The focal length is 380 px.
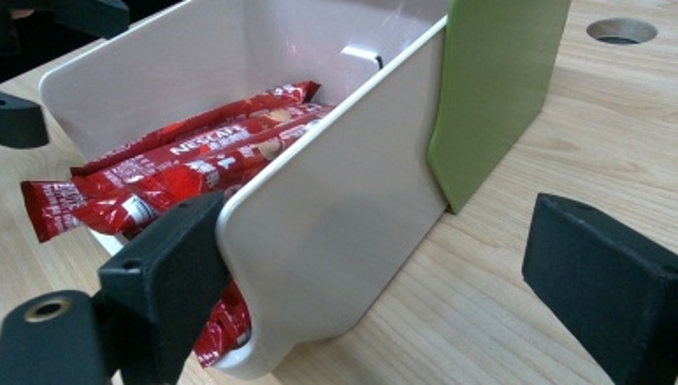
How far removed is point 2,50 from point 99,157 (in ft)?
0.36

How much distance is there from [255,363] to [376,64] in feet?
0.49

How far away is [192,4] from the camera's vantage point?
0.623 feet

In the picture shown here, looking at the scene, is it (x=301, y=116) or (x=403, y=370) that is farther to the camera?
(x=301, y=116)

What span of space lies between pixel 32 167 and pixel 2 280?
0.412 feet

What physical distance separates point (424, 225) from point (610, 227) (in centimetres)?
12.0

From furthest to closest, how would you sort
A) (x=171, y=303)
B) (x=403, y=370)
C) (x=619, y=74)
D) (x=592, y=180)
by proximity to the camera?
1. (x=619, y=74)
2. (x=592, y=180)
3. (x=403, y=370)
4. (x=171, y=303)

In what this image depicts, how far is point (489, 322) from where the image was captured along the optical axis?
6.75 inches

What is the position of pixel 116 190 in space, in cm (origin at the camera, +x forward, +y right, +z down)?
(14.3, -8.4, -0.1)

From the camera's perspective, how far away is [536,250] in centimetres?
9.2

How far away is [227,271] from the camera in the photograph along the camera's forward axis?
0.291 ft

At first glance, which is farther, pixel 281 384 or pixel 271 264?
pixel 281 384

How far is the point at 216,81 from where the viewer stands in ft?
0.70

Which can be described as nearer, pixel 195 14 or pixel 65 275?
pixel 195 14

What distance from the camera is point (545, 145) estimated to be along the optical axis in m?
0.24

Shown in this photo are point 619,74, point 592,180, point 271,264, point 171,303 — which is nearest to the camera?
point 171,303

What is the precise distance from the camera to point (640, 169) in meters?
0.22

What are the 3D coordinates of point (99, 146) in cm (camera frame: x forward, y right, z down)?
(17.8, -11.2, -2.1)

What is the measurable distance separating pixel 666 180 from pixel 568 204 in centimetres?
18.0

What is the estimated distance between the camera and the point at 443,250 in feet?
0.66

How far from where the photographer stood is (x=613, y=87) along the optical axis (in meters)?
0.27

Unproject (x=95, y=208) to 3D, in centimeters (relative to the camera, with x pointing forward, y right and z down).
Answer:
(13.0, -8.4, 0.5)

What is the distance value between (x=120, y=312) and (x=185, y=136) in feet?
0.48
